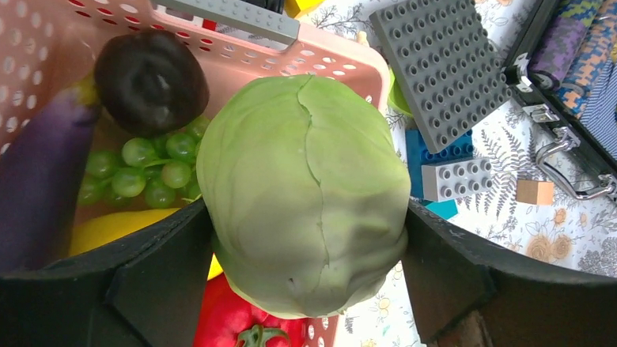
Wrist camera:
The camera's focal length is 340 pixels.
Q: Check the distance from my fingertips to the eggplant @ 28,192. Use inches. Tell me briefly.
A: approx 5.1 inches
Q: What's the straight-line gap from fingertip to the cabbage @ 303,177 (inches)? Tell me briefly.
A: About 2.0 inches from the cabbage @ 303,177.
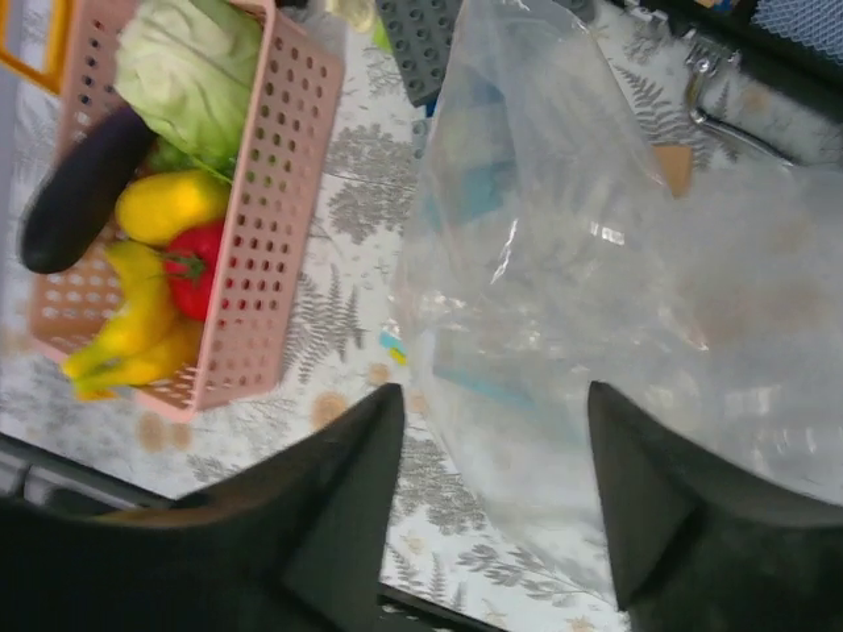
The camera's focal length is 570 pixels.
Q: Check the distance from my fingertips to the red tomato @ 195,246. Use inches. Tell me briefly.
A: approx 13.8 inches
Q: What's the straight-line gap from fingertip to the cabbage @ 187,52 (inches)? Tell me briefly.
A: About 12.4 inches from the cabbage @ 187,52.
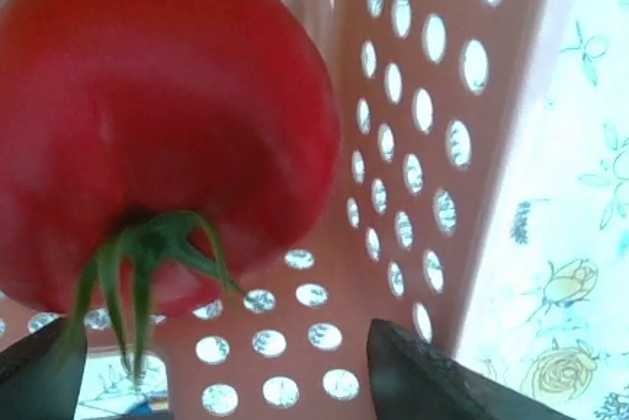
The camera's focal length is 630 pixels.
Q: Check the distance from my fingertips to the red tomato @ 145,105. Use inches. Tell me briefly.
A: approx 2.2 inches
